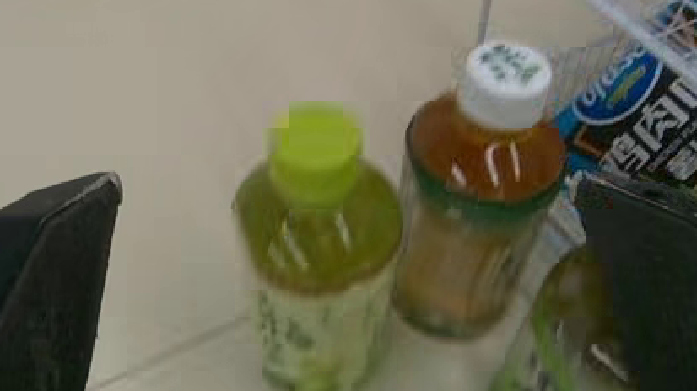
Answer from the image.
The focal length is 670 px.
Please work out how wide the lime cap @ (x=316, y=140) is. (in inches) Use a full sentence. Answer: The physical width of the lime cap @ (x=316, y=140) comes out to 1in.
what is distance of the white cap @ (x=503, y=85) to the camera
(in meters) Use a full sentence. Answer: The white cap @ (x=503, y=85) has a depth from the camera of 0.22m.
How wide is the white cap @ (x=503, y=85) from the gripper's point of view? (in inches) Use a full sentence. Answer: Side to side, the width of the white cap @ (x=503, y=85) is about 1in.
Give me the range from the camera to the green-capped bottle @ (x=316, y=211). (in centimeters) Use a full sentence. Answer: The green-capped bottle @ (x=316, y=211) is at a depth of 21cm.
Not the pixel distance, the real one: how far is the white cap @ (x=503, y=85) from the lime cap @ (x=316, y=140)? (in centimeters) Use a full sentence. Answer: Going straight from the white cap @ (x=503, y=85) to the lime cap @ (x=316, y=140) covers 7cm.
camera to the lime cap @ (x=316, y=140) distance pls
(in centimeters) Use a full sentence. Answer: The z-distance from the camera to the lime cap @ (x=316, y=140) is 21cm.
